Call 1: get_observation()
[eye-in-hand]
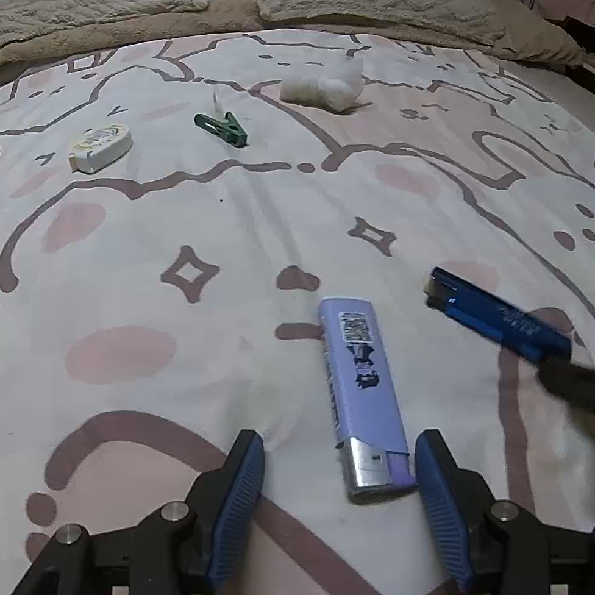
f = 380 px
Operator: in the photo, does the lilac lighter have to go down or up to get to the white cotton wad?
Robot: Up
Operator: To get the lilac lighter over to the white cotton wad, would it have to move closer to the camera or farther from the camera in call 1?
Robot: Farther
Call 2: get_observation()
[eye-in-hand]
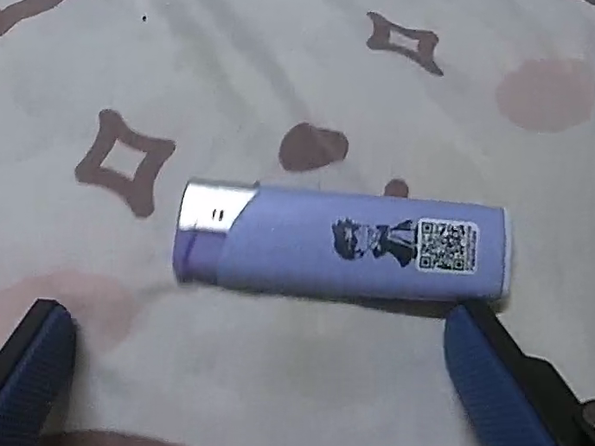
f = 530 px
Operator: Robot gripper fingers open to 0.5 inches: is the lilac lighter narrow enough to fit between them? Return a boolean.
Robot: False
